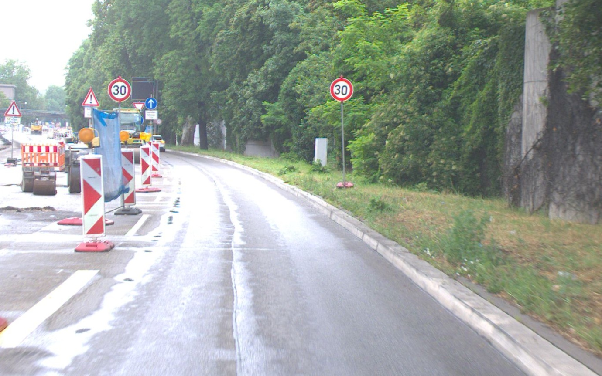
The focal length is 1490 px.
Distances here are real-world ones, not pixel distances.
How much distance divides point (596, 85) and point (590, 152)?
4.53 meters

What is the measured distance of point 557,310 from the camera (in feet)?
38.1

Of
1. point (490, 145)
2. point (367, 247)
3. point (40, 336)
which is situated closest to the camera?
point (40, 336)

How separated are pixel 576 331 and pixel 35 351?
3876 mm

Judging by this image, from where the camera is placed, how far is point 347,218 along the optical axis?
2703cm

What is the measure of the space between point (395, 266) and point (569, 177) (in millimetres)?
9485

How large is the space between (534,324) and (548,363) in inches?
70.8

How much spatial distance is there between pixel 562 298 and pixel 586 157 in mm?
14253

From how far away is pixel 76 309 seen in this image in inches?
523

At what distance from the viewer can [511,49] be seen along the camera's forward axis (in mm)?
39912

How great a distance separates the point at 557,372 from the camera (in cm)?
921

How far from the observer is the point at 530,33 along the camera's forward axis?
35543mm

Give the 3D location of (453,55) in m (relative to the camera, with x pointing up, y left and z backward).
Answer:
(3.76, -4.33, -42.56)

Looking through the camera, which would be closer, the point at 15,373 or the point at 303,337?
the point at 15,373

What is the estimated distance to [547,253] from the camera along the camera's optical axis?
17.2m

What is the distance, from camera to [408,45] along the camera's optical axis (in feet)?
148

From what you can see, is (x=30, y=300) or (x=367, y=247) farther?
(x=367, y=247)

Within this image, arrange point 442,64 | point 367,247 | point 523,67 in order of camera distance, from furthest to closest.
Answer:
point 442,64 → point 523,67 → point 367,247

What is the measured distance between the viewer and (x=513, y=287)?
13604 mm

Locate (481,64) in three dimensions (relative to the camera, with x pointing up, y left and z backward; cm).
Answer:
(339, -497, -4122)

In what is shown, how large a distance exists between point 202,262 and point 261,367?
823cm

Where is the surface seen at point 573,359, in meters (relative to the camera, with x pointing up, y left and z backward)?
(-1.10, -1.76, -9.67)

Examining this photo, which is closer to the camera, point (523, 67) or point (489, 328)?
point (489, 328)
